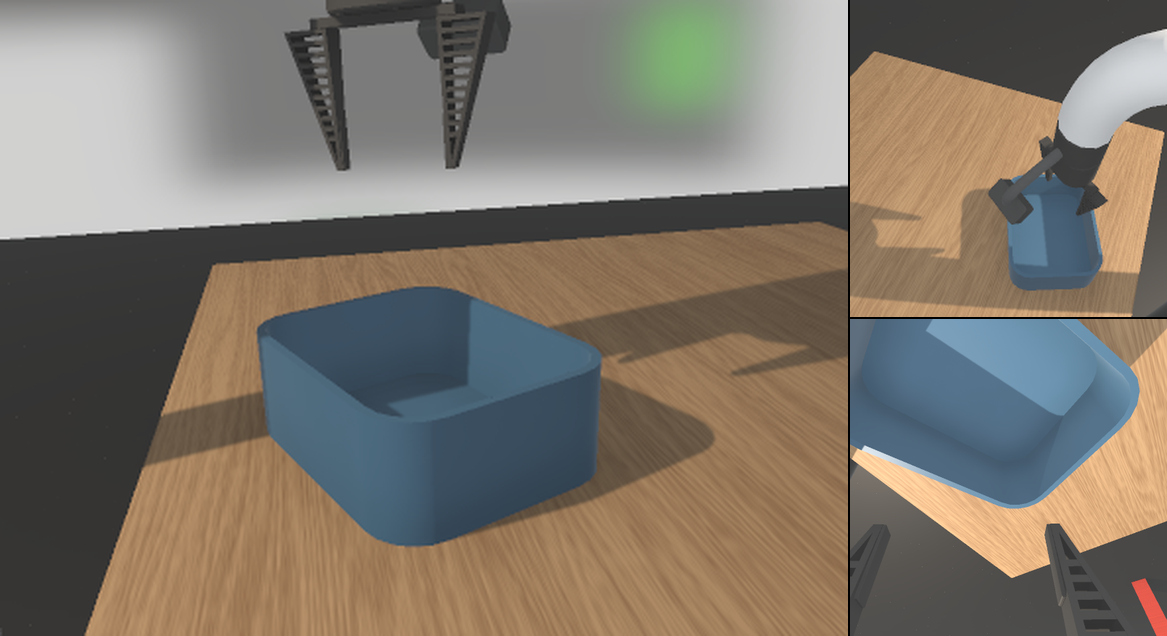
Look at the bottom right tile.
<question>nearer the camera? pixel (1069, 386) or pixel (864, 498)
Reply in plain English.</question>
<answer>The closer one is pixel (1069, 386).</answer>
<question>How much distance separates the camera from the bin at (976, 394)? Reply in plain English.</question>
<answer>Close to 25.9 cm.</answer>
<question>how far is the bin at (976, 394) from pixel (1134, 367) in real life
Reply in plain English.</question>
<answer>About 15.8 cm, straight-line.</answer>
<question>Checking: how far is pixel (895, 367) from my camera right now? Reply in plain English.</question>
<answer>Around 23.3 cm.</answer>
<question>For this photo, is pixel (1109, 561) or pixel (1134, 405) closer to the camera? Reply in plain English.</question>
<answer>Closer: pixel (1134, 405)</answer>
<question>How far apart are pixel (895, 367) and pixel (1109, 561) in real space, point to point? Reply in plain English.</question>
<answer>It comes to 222.7 cm.</answer>
